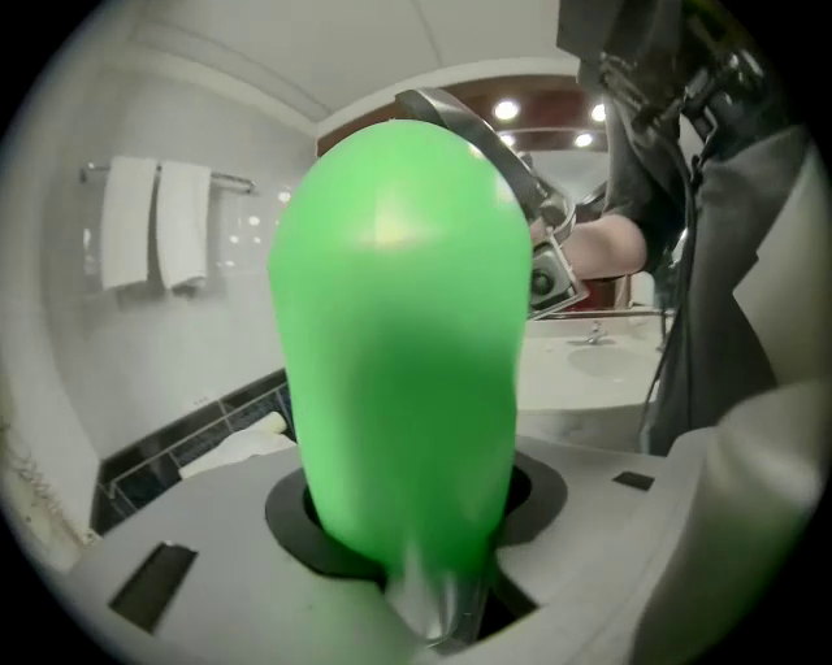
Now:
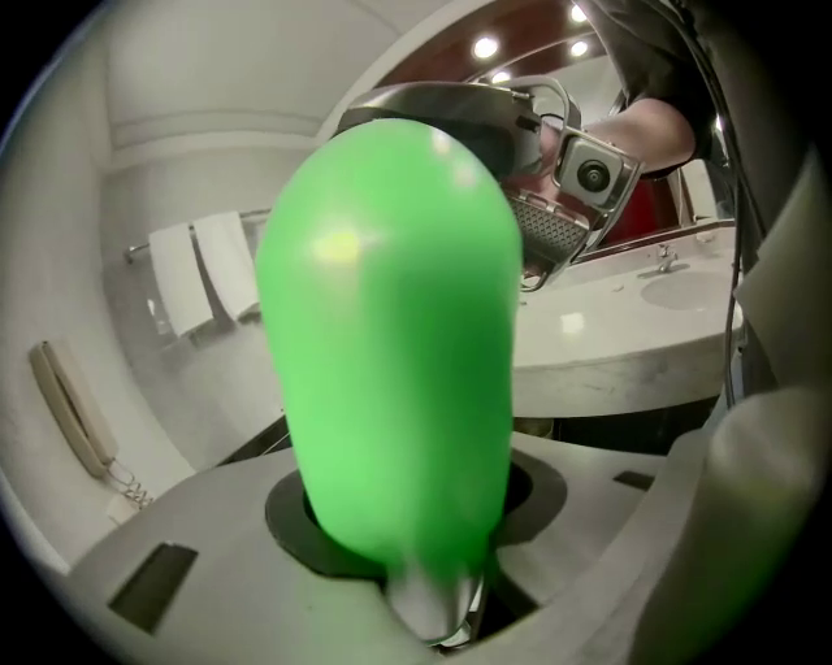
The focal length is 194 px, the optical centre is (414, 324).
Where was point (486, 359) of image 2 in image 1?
moved
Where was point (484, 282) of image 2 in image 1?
moved
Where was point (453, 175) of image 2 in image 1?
moved
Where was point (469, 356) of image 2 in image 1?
moved
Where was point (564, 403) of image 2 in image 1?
hidden
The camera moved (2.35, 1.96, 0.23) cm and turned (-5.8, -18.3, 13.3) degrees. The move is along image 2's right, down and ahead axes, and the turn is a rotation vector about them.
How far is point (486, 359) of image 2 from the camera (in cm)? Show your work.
In image 1: it moved, so can't triangulate
Estimated depth ≈ 5.1 cm
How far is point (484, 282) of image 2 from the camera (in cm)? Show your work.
In image 1: it moved, so can't triangulate
Estimated depth ≈ 4.8 cm
